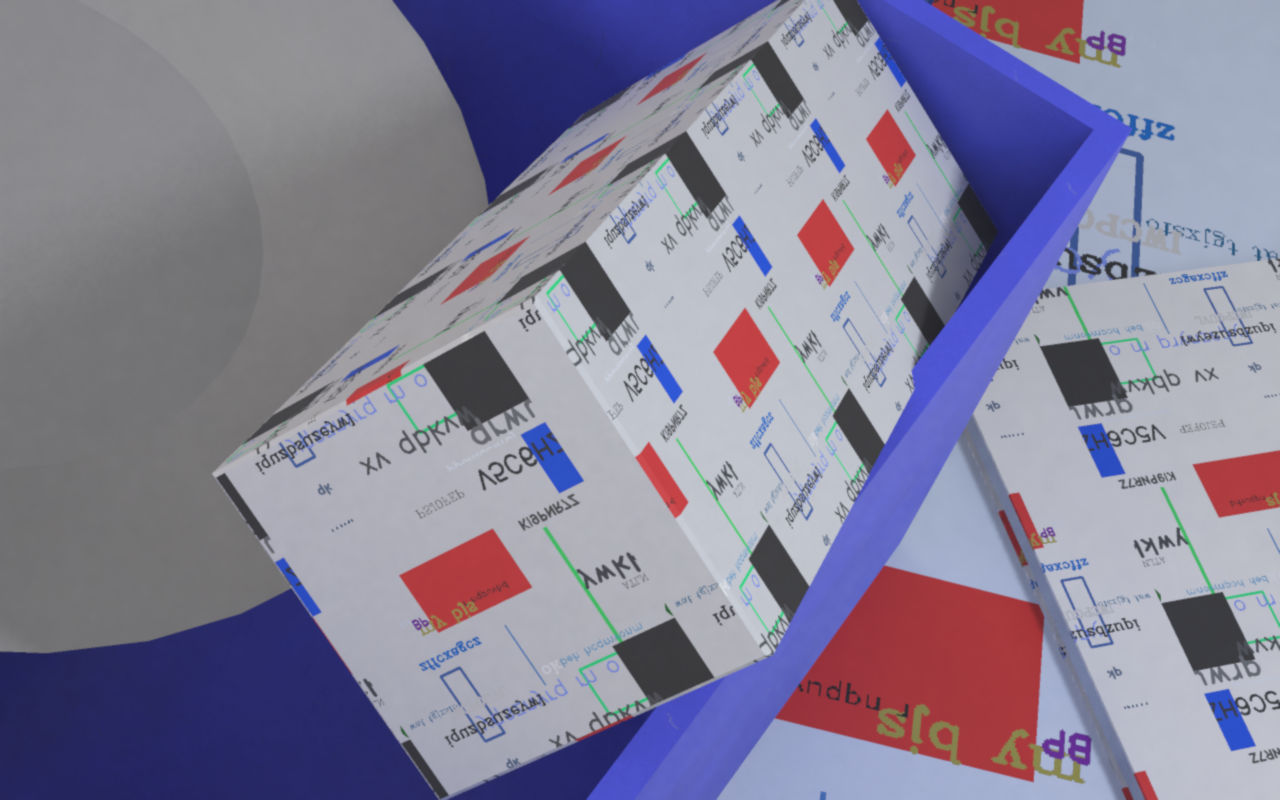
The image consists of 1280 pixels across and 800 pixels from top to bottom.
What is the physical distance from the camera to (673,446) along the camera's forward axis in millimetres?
428

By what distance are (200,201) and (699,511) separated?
0.18m

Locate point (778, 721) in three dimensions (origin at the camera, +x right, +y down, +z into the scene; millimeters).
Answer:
(35, 81, 668)

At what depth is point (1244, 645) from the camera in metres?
0.70

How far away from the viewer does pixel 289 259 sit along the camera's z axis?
0.56 metres

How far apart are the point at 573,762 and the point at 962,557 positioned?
0.13 m

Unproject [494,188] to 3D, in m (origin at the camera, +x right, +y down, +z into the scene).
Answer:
(-0.038, -0.056, 0.695)

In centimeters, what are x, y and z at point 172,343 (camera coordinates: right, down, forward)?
(-9.6, -1.2, 54.4)

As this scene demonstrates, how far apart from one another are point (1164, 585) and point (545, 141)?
204 mm

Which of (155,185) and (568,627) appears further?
(155,185)

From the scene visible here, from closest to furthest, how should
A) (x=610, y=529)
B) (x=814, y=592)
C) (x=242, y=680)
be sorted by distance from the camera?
1. (x=610, y=529)
2. (x=814, y=592)
3. (x=242, y=680)

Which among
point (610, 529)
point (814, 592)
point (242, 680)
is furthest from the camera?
point (242, 680)

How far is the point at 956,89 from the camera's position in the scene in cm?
58.5

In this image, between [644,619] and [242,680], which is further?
[242,680]

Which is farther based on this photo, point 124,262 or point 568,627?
point 124,262

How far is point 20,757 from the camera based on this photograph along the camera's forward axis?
613 millimetres

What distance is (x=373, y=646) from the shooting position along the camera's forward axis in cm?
44.9

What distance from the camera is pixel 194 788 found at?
0.62 metres

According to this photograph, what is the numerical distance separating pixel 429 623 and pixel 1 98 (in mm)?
184

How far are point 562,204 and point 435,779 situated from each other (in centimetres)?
11.0

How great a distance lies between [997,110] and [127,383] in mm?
198

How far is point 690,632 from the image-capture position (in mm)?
428

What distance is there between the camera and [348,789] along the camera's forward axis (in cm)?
62.7
